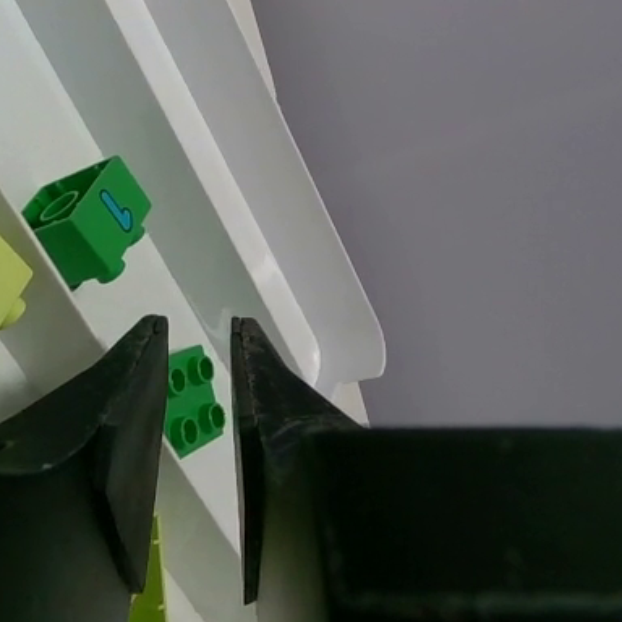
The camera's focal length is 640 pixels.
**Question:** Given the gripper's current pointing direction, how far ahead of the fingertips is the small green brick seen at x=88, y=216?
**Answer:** 3.1cm

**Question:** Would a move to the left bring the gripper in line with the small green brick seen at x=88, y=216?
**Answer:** Yes

